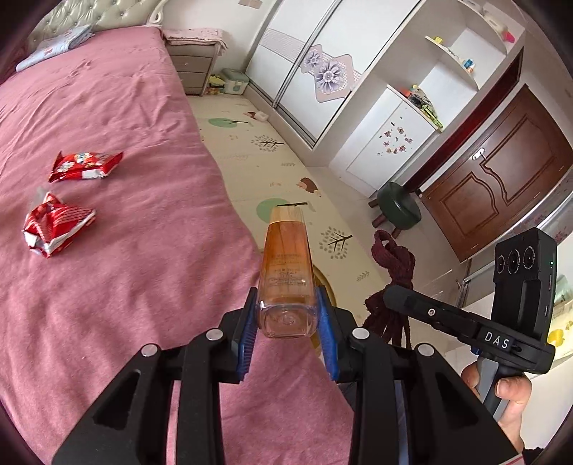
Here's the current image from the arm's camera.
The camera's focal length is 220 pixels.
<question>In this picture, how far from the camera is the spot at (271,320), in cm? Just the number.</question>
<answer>9.9</answer>
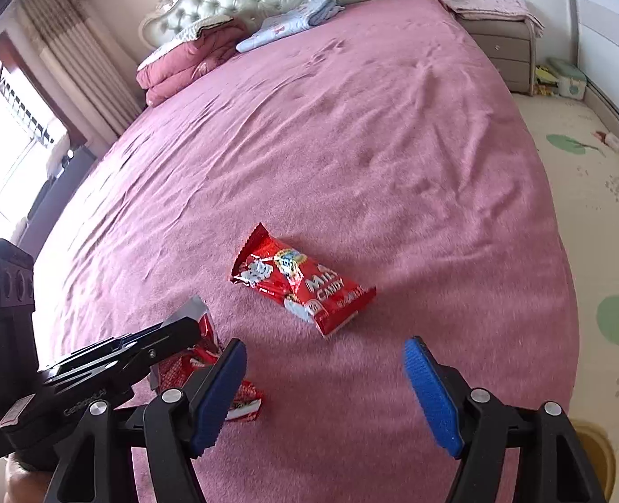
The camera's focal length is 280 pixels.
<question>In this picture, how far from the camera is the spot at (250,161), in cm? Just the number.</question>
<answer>30.9</answer>
